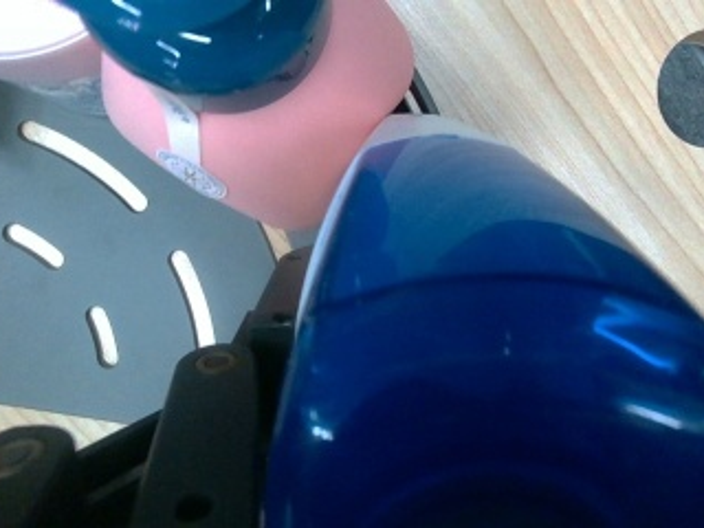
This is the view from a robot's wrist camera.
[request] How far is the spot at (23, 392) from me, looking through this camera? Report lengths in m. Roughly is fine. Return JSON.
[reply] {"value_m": 0.20}
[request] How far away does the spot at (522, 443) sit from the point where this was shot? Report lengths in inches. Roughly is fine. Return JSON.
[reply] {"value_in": 2}
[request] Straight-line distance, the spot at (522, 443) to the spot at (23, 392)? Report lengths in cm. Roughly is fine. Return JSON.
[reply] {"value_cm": 21}
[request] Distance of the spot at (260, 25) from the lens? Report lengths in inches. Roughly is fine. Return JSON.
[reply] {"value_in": 3}
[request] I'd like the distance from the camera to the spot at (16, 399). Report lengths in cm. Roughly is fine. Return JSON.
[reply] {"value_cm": 20}
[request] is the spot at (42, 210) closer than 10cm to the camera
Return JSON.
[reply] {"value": false}
